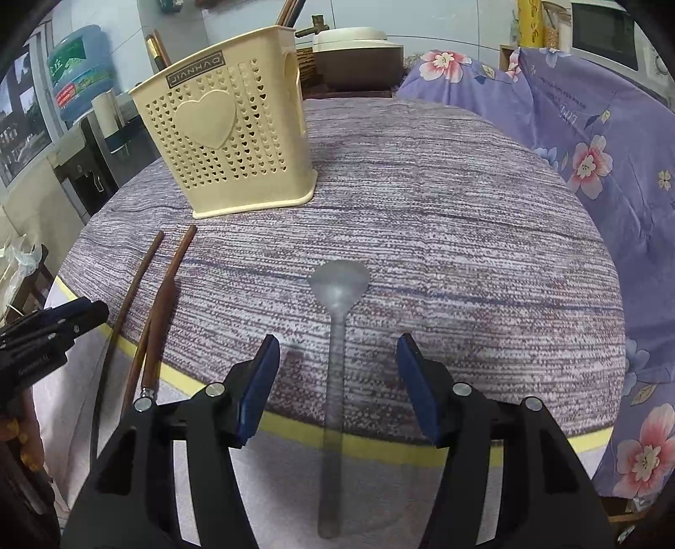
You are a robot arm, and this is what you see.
| line length the surface at (175, 284) to the surface at (177, 341) | 5.6 centimeters |
| line length the surface at (119, 219) to the surface at (371, 235) | 37.9 centimeters |
| line length the surface at (492, 310) to the surface at (495, 76) | 70.3 centimeters |
| the surface at (371, 235) distance from lens | 18.8 centimeters |
| the surface at (319, 343) vs the surface at (495, 76) nearer | the surface at (319, 343) |
| range to the surface at (177, 341) | 15.0 centimeters |
| depth of the surface at (492, 310) | 13.5 centimeters |
| more distant of the surface at (175, 284) / the surface at (119, 219) | the surface at (119, 219) |
